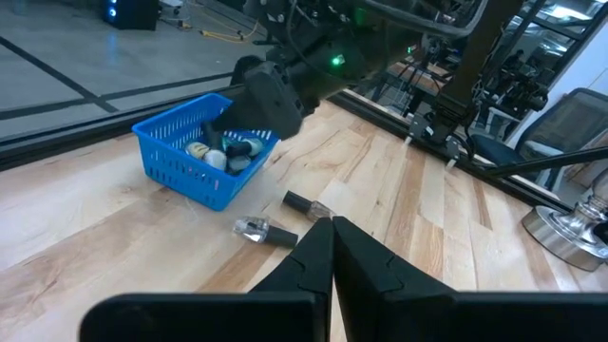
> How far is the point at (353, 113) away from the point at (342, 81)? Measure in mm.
Straight line: 482mm.
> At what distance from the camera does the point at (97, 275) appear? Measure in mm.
Close to 224mm.
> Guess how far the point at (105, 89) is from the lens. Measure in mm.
About 2159mm from the camera.
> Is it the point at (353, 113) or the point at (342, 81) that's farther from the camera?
The more distant is the point at (353, 113).
